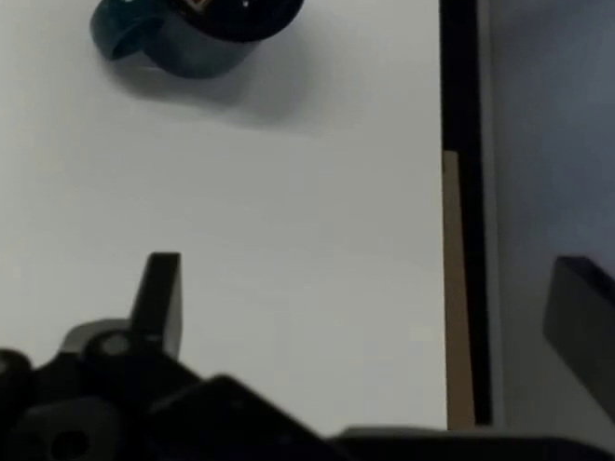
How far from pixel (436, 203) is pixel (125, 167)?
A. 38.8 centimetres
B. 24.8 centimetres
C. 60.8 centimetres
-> B
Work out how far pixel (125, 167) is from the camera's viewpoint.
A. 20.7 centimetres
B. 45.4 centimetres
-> B
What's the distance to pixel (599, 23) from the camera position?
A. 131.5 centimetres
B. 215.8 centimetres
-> A
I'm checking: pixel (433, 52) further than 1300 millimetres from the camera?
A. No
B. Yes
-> A
